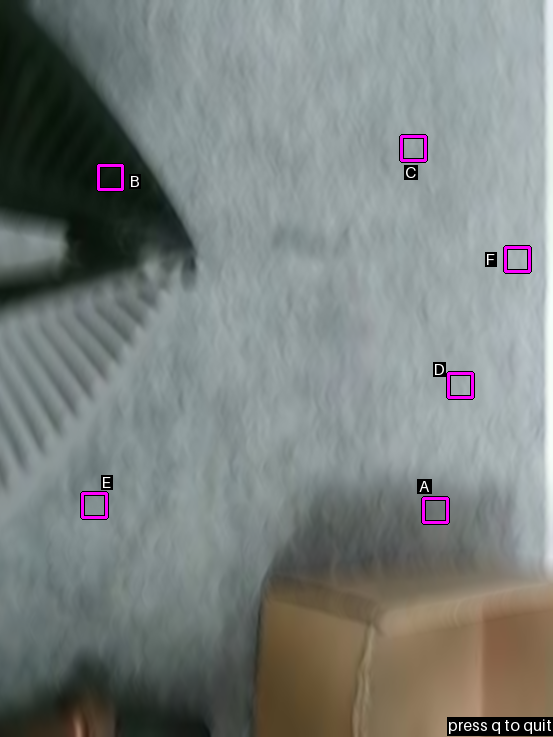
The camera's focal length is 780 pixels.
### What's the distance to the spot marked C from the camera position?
Approx. 355 millimeters.

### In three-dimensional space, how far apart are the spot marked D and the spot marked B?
Approx. 291 millimeters.

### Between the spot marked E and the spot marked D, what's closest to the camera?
The spot marked E.

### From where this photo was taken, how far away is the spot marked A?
Approx. 359 millimeters.

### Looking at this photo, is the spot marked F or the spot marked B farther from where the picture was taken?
The spot marked F.

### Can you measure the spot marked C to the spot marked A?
Approx. 167 millimeters.

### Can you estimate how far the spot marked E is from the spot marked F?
Approx. 283 millimeters.

